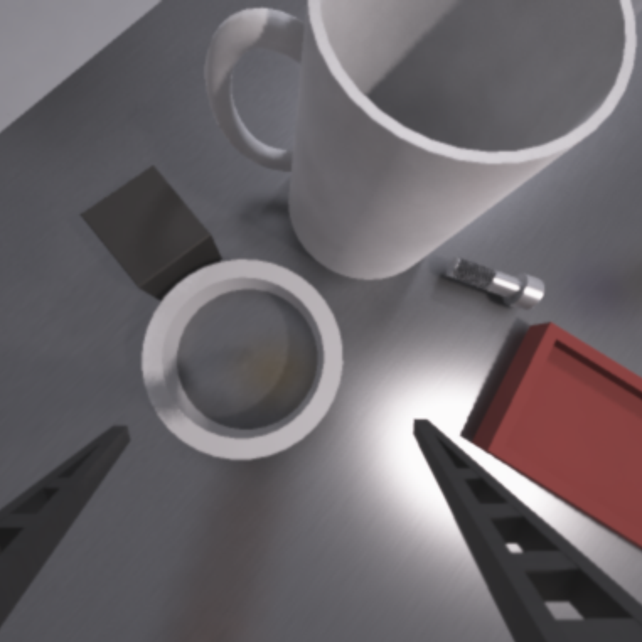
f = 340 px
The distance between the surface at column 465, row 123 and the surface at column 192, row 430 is 193 mm.
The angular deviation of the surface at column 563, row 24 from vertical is 0 degrees.
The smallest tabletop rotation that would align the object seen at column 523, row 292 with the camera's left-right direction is 19 degrees.
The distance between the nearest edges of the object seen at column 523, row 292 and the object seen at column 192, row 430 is 73 mm.
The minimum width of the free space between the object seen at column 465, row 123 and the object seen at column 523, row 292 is 13 mm.
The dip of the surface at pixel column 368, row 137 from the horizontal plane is 90 degrees.
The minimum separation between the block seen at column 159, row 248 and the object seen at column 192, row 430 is 5 mm.
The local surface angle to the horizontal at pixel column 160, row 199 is 0 degrees.
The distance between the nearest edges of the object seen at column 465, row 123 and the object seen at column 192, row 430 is 20 mm.
